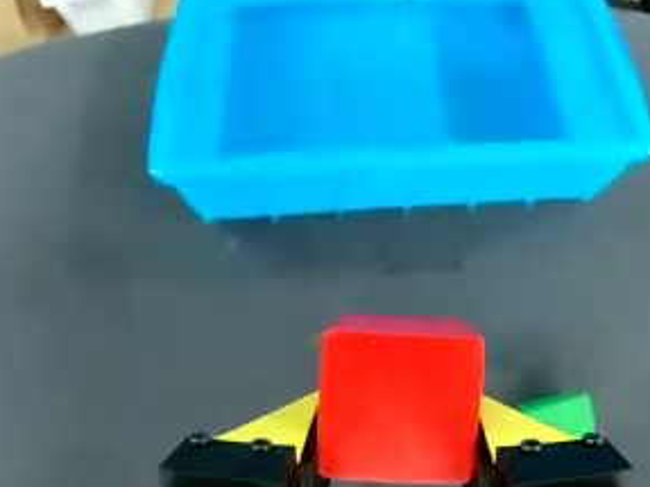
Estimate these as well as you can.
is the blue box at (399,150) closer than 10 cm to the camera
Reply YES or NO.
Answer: NO
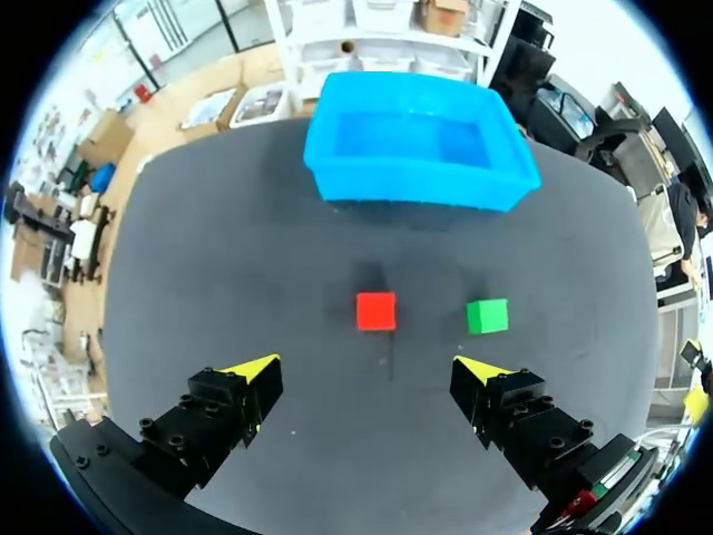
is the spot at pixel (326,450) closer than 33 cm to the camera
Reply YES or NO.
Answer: YES
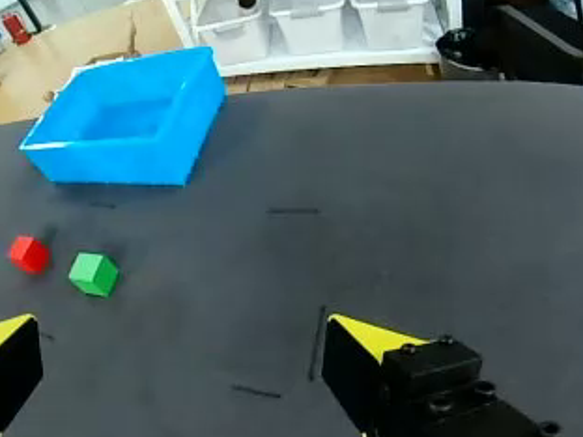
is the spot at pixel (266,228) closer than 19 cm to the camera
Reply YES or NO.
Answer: NO
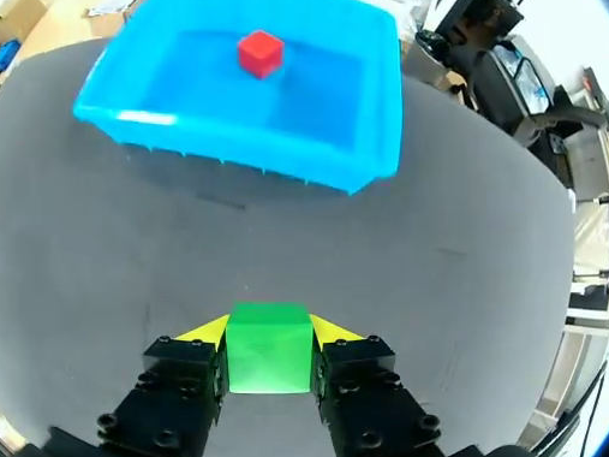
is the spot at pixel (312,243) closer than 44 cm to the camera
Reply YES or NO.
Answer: YES
